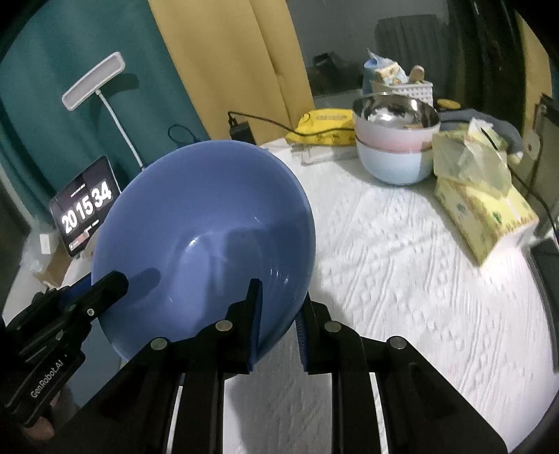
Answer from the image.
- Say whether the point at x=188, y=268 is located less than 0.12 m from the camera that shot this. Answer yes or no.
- no
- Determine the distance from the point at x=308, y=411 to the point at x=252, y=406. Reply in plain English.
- The distance separating the point at x=308, y=411 and the point at x=252, y=406 is roughly 0.046 m.
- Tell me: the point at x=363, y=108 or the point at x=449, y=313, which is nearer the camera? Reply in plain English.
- Between the point at x=363, y=108 and the point at x=449, y=313, the one that comes first in depth is the point at x=449, y=313.
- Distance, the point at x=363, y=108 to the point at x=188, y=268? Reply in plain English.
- The actual distance between the point at x=363, y=108 and the point at x=188, y=268 is close to 0.283 m.
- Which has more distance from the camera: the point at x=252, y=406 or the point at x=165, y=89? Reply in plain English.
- Between the point at x=165, y=89 and the point at x=252, y=406, the one lying at greater depth is the point at x=165, y=89.
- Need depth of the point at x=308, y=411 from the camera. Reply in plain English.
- The point at x=308, y=411 sits 0.120 m from the camera.
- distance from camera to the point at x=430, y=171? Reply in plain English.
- The point at x=430, y=171 appears at a camera distance of 0.213 m.
